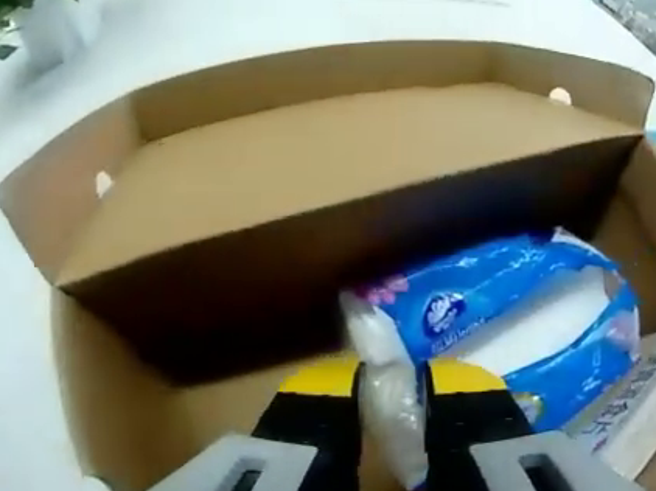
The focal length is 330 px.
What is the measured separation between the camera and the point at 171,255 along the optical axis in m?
0.094

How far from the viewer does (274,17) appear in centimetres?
30.8

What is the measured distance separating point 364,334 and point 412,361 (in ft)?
0.070

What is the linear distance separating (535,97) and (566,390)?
7.85 inches

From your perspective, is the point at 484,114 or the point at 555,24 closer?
the point at 484,114

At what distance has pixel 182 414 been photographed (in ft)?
0.468

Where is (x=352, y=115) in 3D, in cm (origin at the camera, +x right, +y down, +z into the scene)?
(1.2, -7.2, 17.2)

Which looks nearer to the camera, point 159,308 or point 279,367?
point 159,308

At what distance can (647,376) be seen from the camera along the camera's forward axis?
0.308 feet

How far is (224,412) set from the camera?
146 millimetres

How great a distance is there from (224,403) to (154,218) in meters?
0.097

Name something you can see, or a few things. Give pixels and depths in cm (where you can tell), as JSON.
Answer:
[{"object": "blue-and-white soft tissue pack", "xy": [538, 303], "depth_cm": 12.1}, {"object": "cardboard shoe box", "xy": [103, 358]}, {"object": "white booklet", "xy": [655, 381]}]

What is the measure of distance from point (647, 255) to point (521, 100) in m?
0.137

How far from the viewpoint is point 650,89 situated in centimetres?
10.6

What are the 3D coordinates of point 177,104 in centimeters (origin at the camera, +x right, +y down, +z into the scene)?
(-10.8, -9.1, 19.5)

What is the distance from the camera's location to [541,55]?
0.179 meters

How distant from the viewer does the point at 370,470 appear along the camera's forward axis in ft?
0.424
